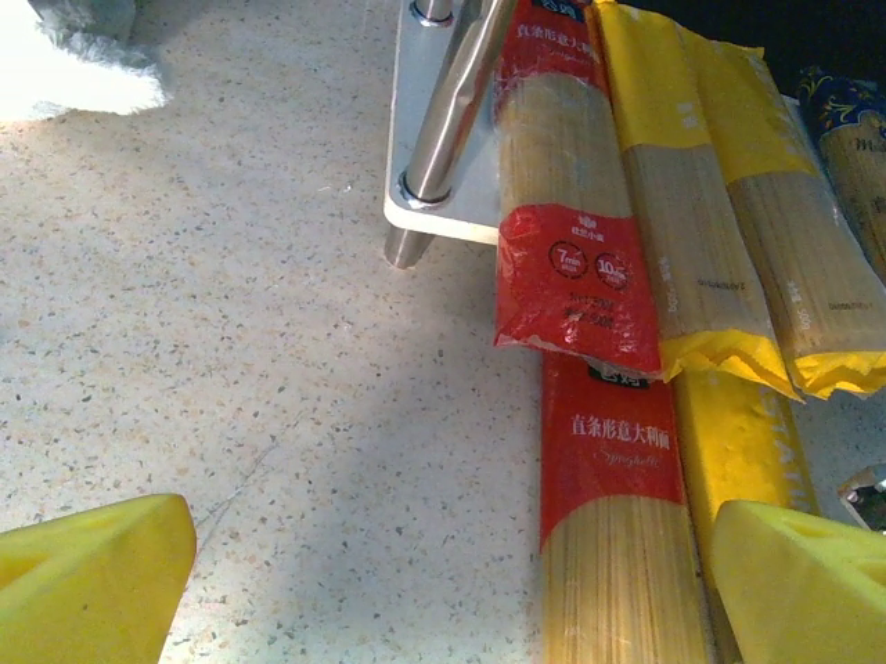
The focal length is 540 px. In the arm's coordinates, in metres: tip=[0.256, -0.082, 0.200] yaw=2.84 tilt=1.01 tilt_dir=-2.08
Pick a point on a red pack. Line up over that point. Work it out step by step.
Red pack: at (607, 422)
Where the gripper would land: (325, 590)
Gap right in the image ~ 0.144 m
Gap up in the image ~ 0.089 m
Image right, in the arm's axes = (cos(yaw), sin(yaw)) = (cos(2.84), sin(2.84)) = (-0.955, 0.297)
Image up, in the arm's axes = (-sin(yaw), cos(yaw)) = (-0.297, -0.955)
Move = gap right * image right + gap up * image up = 0.144 * (-0.955, 0.297) + 0.089 * (-0.297, -0.955) = (-0.164, -0.042) m
Goal = tip + move = (0.256, -0.082) + (-0.164, -0.042) = (0.092, -0.124) m
Length of the move = sqrt((-0.164)**2 + (-0.042)**2) = 0.169 m
Lined up before the move (within 0.02 m)? 0.169 >= 0.02, so no
